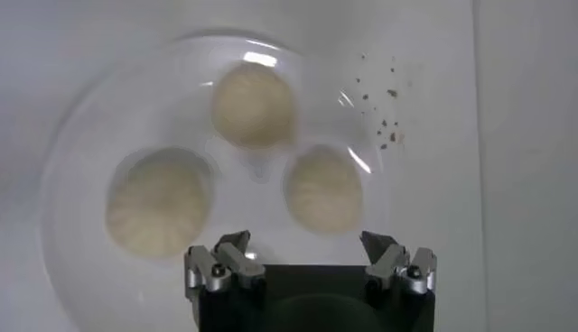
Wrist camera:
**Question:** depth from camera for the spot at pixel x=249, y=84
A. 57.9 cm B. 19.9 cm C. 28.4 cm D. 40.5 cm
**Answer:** C

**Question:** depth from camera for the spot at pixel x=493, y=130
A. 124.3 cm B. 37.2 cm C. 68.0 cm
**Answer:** B

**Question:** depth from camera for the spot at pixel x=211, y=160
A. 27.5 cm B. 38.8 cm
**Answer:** A

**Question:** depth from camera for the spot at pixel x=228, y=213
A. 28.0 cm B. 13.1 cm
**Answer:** A

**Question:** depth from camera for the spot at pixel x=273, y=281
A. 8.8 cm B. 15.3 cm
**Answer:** B

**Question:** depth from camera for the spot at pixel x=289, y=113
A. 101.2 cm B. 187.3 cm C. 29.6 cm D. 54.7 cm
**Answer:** C

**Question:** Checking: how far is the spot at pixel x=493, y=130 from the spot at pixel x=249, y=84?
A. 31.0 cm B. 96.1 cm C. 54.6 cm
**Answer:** A

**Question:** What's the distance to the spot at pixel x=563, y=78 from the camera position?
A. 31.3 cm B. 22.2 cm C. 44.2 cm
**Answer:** A

